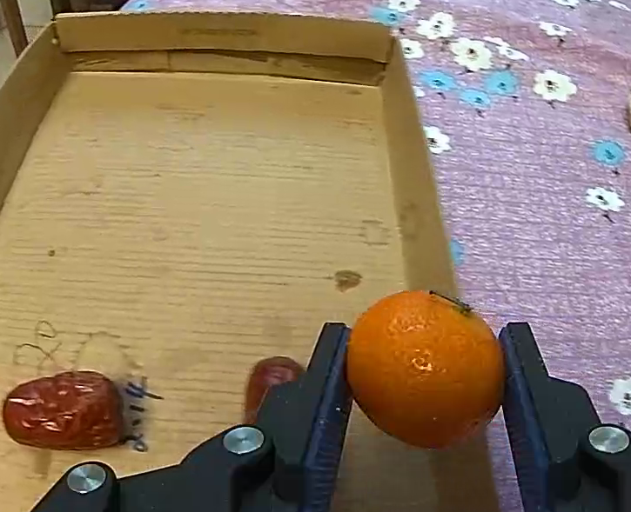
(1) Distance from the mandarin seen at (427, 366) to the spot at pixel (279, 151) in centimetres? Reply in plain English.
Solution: My estimate is 17.9 cm.
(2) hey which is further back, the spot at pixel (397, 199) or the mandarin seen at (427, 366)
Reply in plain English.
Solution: The more distant is the spot at pixel (397, 199).
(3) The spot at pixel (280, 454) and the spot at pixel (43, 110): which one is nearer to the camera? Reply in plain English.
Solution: That would be the spot at pixel (280, 454).
